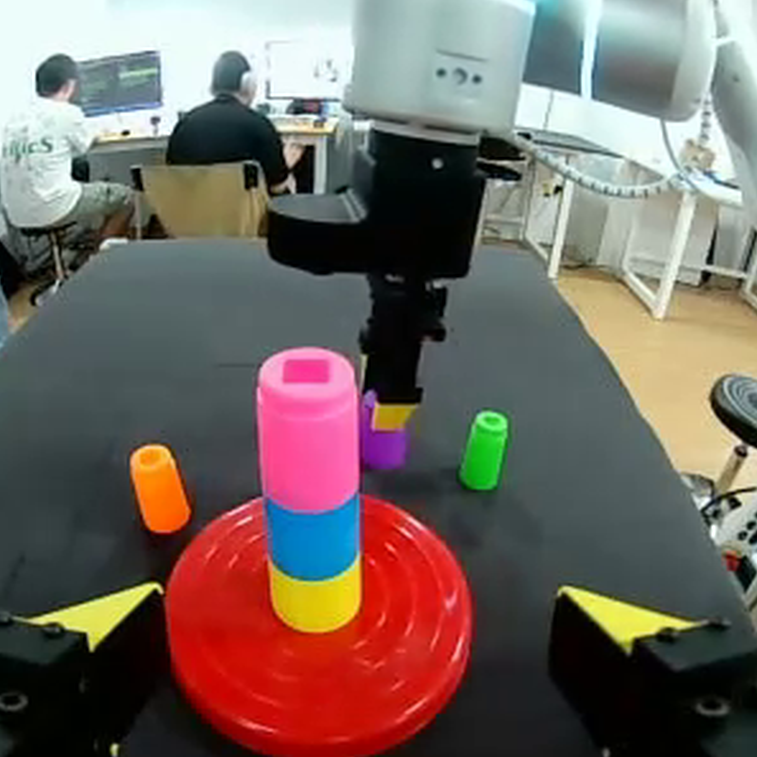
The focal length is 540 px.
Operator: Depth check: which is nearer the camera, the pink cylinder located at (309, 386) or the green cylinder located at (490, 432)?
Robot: pink cylinder
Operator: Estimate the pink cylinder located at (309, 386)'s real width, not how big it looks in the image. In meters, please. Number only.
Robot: 0.036
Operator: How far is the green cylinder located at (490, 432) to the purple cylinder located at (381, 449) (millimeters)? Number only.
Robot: 80
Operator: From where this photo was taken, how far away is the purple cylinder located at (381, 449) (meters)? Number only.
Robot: 0.383
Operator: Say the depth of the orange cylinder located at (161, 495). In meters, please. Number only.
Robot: 0.316
